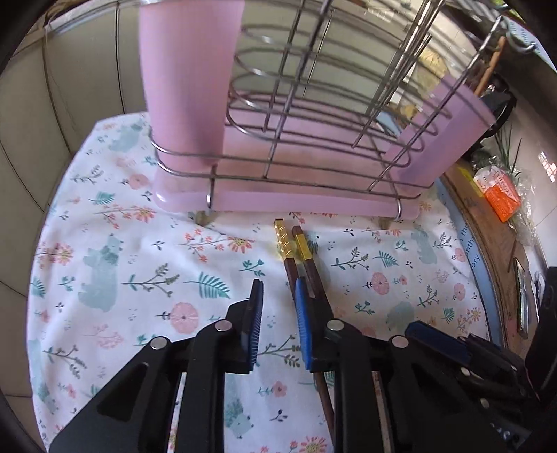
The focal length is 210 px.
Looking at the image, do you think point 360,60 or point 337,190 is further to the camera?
point 360,60

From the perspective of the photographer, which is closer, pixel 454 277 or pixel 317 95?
pixel 454 277

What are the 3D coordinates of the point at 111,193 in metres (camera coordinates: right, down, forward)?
(-0.155, -0.034, 0.151)

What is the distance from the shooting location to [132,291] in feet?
0.402

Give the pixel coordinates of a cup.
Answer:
(188,90)

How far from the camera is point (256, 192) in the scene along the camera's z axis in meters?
0.153

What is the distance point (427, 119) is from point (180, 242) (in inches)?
8.80

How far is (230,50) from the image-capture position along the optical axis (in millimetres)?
76

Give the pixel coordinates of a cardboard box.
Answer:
[487, 223]

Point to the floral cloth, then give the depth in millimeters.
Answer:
(104, 244), 132 millimeters

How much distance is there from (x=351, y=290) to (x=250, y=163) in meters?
0.131

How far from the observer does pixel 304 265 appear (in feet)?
0.532

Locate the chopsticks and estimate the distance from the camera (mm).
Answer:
[304,248], 166 mm

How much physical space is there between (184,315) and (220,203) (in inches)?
3.24

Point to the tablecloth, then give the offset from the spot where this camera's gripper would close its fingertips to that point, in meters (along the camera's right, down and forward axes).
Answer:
[115, 265], offset (-0.126, -0.008, -0.003)

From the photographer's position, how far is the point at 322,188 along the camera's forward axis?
0.170 m

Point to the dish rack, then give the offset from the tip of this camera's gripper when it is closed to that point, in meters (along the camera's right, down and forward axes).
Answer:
(306, 195), offset (0.021, -0.061, 0.033)

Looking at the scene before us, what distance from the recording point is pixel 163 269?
138 mm

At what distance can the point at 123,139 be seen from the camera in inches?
7.25

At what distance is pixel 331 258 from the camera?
0.177 meters

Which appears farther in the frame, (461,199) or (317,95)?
(317,95)

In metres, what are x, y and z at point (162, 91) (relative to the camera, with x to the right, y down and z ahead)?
(-0.061, -0.072, 0.082)

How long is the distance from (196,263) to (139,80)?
850mm
